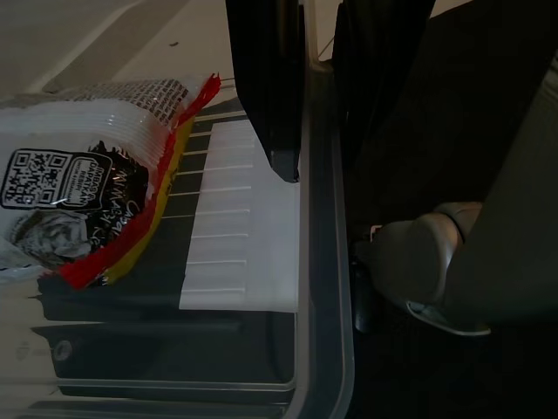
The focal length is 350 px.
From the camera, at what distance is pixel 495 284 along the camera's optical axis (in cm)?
19.3

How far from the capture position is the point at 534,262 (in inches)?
6.25

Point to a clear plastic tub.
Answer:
(327, 289)

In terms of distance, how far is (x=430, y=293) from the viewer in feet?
0.93

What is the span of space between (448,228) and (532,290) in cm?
8.2

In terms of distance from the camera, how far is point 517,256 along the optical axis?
167 millimetres

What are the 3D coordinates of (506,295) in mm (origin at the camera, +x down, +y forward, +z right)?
(50, 189, 122)

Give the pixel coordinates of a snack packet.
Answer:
(97,200)

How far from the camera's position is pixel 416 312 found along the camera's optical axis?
1.045 ft

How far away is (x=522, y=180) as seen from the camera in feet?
0.49

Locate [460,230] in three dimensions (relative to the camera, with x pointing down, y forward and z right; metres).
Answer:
(0.018, 0.243, 0.125)

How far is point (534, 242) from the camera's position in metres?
0.15

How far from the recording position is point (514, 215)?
0.16 metres
